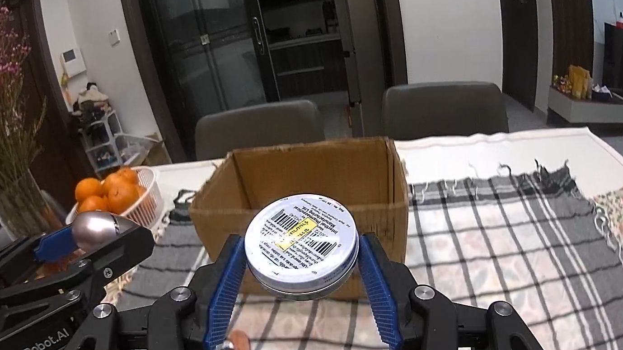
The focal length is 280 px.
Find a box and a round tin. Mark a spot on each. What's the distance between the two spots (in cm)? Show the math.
Box: at (358, 172), depth ≈ 38.0 cm
Round tin: at (302, 243), depth ≈ 11.0 cm
Difference across the image ≈ 8.2 cm
Depth difference = 38.0 - 11.0 = 27.0 cm
Distance = √(difference across the image² + depth difference²) = √(8.2² + 27.0²) = 28.2 cm
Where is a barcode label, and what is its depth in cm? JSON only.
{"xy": [285, 221], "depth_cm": 11.9}
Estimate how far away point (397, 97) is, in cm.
67.8
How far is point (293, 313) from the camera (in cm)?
31.7
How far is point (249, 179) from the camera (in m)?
0.418
